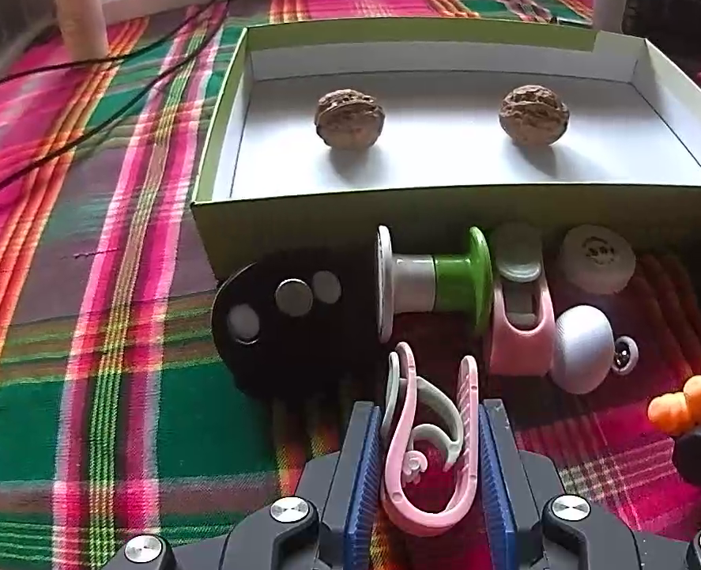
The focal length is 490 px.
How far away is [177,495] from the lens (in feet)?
0.40

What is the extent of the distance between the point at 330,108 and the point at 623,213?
0.12 meters

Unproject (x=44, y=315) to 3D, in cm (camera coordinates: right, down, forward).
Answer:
(-12.1, 1.1, 16.4)

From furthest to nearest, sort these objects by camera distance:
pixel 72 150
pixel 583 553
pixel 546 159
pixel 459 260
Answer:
1. pixel 72 150
2. pixel 546 159
3. pixel 459 260
4. pixel 583 553

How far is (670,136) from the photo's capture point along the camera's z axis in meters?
0.22

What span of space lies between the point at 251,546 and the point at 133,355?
0.10 meters

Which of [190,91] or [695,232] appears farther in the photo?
[190,91]

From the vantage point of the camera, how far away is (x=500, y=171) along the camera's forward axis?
0.20m

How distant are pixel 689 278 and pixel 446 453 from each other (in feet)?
0.43

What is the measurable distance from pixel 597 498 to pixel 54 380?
0.583 ft

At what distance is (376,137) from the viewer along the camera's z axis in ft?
0.67

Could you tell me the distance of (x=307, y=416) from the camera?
0.14m

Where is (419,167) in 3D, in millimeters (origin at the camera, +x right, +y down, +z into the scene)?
(28, -50, 202)

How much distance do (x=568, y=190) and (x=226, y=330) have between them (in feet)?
0.37

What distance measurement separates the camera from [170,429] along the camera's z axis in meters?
0.14

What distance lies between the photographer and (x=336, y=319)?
13.2 cm

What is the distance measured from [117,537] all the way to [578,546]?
0.12m

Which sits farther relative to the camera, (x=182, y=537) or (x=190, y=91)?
(x=190, y=91)

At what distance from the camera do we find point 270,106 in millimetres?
236

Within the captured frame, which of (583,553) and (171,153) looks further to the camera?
(171,153)

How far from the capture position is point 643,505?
111 mm

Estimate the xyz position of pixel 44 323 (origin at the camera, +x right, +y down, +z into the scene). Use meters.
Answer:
(-0.119, 0.014, 0.161)

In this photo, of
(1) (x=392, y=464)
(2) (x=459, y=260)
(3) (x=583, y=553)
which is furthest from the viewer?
(2) (x=459, y=260)
